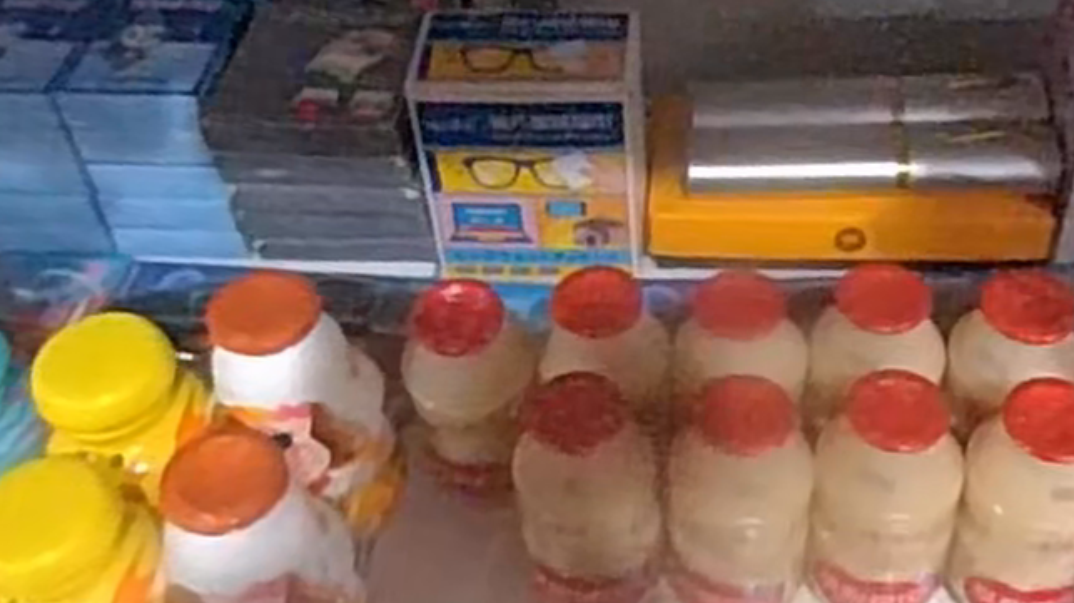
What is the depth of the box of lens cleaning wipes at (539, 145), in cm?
53.0
